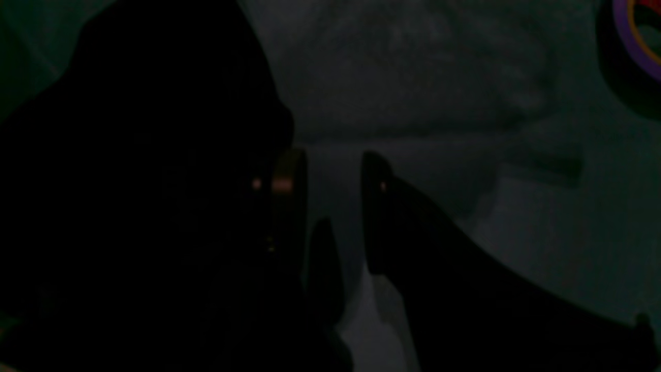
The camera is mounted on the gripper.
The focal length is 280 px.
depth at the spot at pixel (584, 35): 12.0 cm.
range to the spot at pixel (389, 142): 14.1 cm.
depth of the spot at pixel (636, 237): 11.6 cm.
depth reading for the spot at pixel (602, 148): 11.8 cm.
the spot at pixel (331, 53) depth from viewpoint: 14.9 cm.
